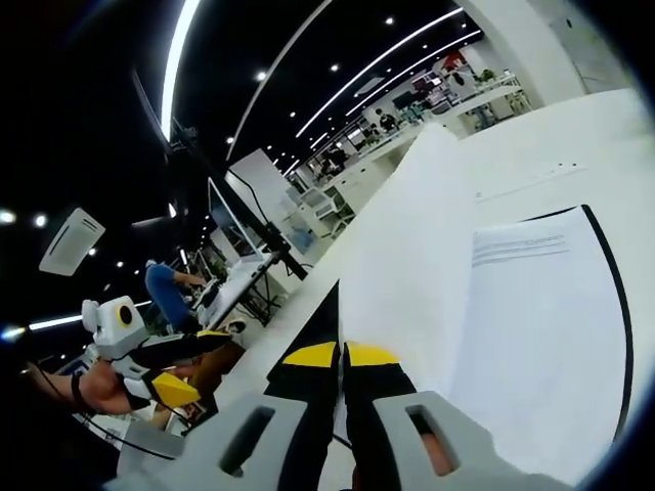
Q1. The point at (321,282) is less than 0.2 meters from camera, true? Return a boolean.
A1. False

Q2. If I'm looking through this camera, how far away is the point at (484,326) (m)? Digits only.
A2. 0.15

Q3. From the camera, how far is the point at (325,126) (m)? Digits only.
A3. 5.23

